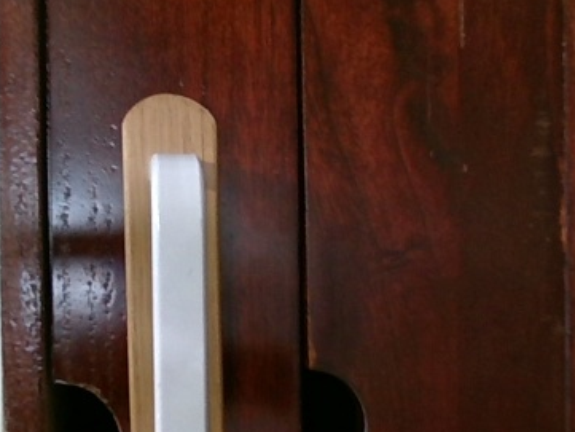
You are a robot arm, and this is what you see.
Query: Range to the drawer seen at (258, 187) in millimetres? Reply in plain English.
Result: Judging by eye, the drawer seen at (258, 187) is 199 millimetres from the camera.
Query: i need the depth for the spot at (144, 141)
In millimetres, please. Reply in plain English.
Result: The spot at (144, 141) sits 189 millimetres from the camera.
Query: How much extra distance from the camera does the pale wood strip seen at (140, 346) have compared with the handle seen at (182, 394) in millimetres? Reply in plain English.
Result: The distance from the camera to the pale wood strip seen at (140, 346) minus the distance to the handle seen at (182, 394) comes out to 26 millimetres.
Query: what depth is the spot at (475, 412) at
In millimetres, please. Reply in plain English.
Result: The z-distance from the camera to the spot at (475, 412) is 212 millimetres.
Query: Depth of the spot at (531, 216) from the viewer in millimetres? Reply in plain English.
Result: The z-distance from the camera to the spot at (531, 216) is 218 millimetres.
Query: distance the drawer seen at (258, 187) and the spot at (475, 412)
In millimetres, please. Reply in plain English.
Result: The straight-line distance between the drawer seen at (258, 187) and the spot at (475, 412) is 108 millimetres.
